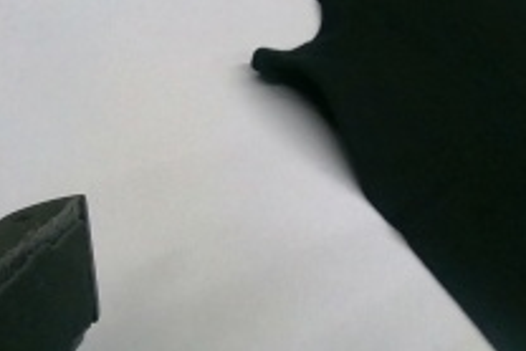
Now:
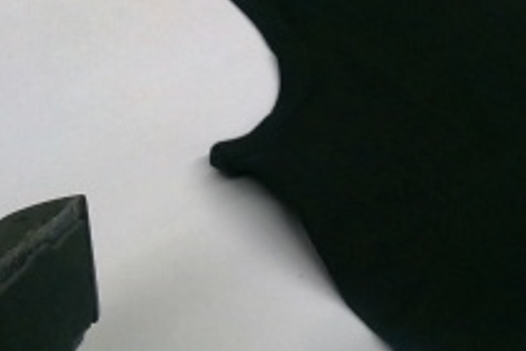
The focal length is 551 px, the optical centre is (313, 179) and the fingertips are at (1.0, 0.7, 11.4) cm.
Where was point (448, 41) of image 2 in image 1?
[480, 20]
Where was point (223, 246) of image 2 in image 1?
[257, 136]
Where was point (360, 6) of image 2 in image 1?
out of view
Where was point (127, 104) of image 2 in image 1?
[179, 12]
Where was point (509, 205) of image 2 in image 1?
out of view
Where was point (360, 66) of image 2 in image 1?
[397, 22]
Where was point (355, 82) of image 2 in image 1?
[391, 32]
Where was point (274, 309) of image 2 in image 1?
[298, 188]
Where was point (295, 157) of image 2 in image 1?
[332, 74]
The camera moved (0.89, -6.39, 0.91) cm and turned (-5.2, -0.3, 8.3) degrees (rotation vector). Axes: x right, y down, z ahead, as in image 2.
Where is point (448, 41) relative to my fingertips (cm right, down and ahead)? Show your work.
Match in image 1: (480, 20)
Lens distortion: small
Corrected for the turn = (480, 20) rotated by (5.2, 0.3, -8.3) degrees = (459, -60)
Shift in y = -60 − 41 = -101 px
Pixels from centre = -60 − 179 = -239 px
Depth = (focal length × move down − pixels from centre × move ahead) ÷ shift = (551 × (-6.39) − (-239) × 0.91) ÷ (-101) = (-3520.89 − (-217.49)) ÷ (-101) = -3303.4 ÷ (-101) = 32.7 cm
Right of the camera = (x − centre x) × depth ÷ focal length = (448 − 313) × 32.7 ÷ 551 = 8.0 cm
Down from the camera = (y − centre y) × depth ÷ focal length = (41 − 179) × 32.7 ÷ 551 = -8.2 cm
From the fingertips = (right, down, depth) − fingertips = (8.0, -8.2, 32.7) − (1.0, 0.7, 11.4) = (7.0, -8.9, 21.3) cm
Between the fingers? no
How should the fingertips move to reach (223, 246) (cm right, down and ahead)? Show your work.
Match in image 1: (257, 136)
Lens distortion: small
Corrected for the turn = (257, 136) rotated by (5.2, 0.3, -8.3) degrees = (250, 94)
Shift in y = 94 − 246 = -152 px
Pixels from centre = 94 − 179 = -85 px
Depth = (focal length × move down − pixels from centre × move ahead) ÷ shift = (551 × (-6.39) − (-85) × 0.91) ÷ (-152) = (-3520.89 − (-77.35)) ÷ (-152) = -3443.54 ÷ (-152) = 22.7 cm
Right of the camera = (x − centre x) × depth ÷ focal length = (223 − 313) × 22.7 ÷ 551 = -3.7 cm
Down from the camera = (y − centre y) × depth ÷ focal length = (246 − 179) × 22.7 ÷ 551 = 2.8 cm
From the fingertips = (right, down, depth) − fingertips = (-3.7, 2.8, 22.7) − (1.0, 0.7, 11.4) = (-4.7, 2.1, 11.3) cm
Between the fingers? no
